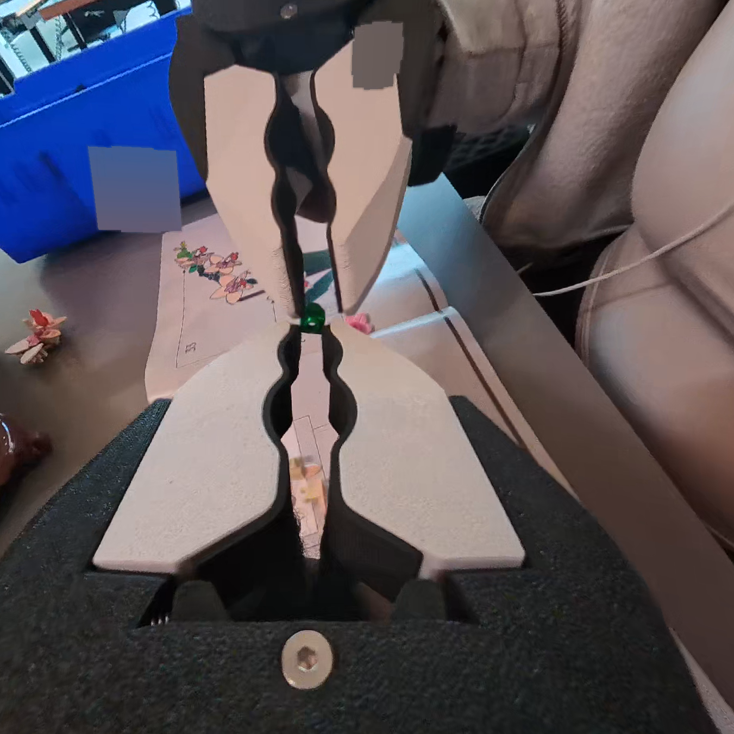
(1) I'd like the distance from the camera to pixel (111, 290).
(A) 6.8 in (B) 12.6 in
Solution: (B)
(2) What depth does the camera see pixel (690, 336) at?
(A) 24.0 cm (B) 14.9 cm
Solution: (A)
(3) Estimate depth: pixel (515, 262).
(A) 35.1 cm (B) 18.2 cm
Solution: (A)
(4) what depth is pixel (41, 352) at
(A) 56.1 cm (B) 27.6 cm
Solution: (B)
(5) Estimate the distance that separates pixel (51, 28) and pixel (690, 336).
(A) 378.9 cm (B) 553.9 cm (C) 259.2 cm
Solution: (B)
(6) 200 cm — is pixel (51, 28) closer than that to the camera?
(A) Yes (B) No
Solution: (B)
